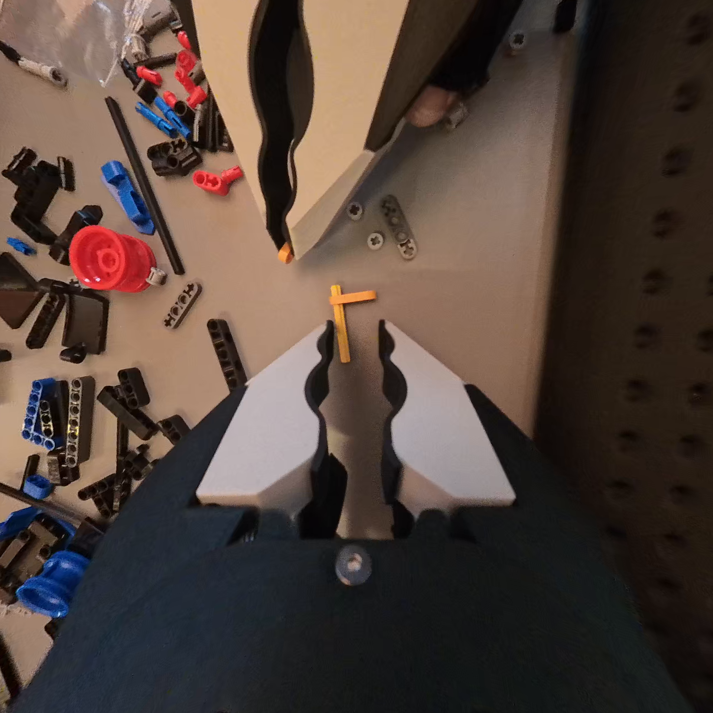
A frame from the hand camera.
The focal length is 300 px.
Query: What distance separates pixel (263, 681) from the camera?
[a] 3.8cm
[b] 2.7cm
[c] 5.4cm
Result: a
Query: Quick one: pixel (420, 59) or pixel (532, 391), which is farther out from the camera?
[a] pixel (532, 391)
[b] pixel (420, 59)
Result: a
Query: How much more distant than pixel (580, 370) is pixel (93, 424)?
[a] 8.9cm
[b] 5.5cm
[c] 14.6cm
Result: b
